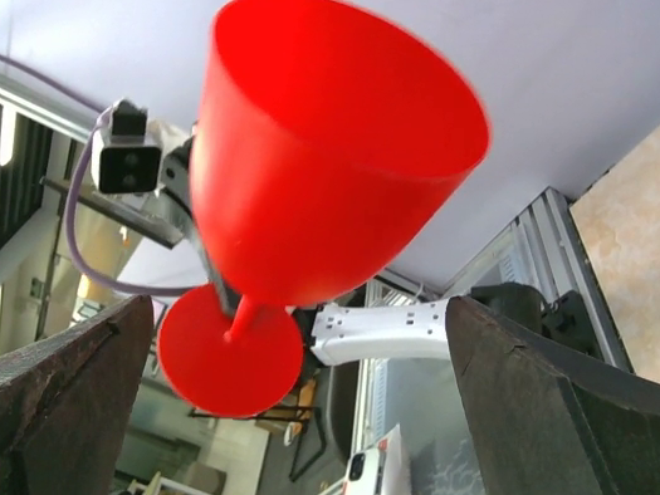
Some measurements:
1. Could you check if the spot at (451, 278) is closer to the camera than 210 centimeters?
A: Yes
B: No
A
2. Could you check if the spot at (91, 460) is closer to the camera than 7 centimeters?
A: No
B: Yes
A
3. Could you check if the spot at (263, 280) is closer to the camera than 30 centimeters?
A: Yes
B: No
A
4. Could you check if the spot at (209, 297) is closer to the camera than 60 centimeters?
A: No
B: Yes
B
5. Could you check if the spot at (626, 493) is closer to the camera than 9.4 centimeters?
A: No
B: Yes
B
6. Could you check if the spot at (502, 108) is closer to the camera than 50 centimeters?
A: No
B: Yes
A
7. Please tell me the depth of the spot at (189, 480) as seen from the camera.
A: 690.0 centimeters
B: 403.9 centimeters
B
8. how far is it the spot at (189, 480) to the spot at (263, 280)
A: 447.1 centimeters
B: 797.6 centimeters
C: 250.6 centimeters
A
